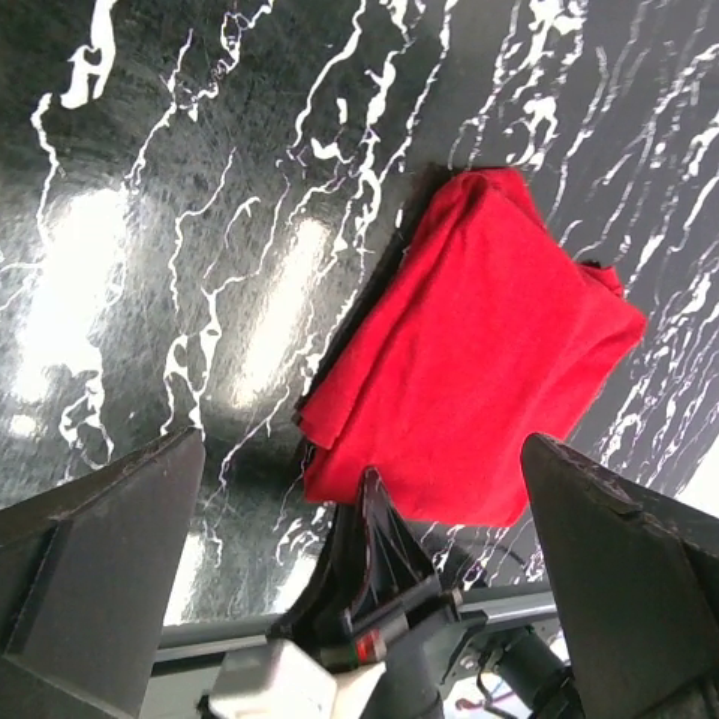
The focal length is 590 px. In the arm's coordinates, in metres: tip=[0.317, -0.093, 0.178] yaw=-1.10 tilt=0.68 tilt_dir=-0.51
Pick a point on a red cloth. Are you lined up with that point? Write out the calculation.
Red cloth: at (495, 337)
Where the gripper would land, going straight down: (164, 259)
Offset right in the picture ~ 0.193 m
Offset up in the picture ~ -0.078 m
Picture right, in the arm's axes = (cos(yaw), sin(yaw)) = (cos(-1.10), sin(-1.10)) = (0.454, -0.891)
Picture up, in the arm's axes = (-sin(yaw), cos(yaw)) = (0.891, 0.454)
Move = offset right * picture right + offset up * picture up = 0.193 * (0.454, -0.891) + (-0.078) * (0.891, 0.454) = (0.018, -0.207) m
New position = tip + move = (0.317, -0.093) + (0.018, -0.207) = (0.335, -0.300) m
Length of the move = sqrt(0.018**2 + (-0.207)**2) = 0.208 m
Lined up (within 0.02 m)? 0.208 >= 0.02, so no
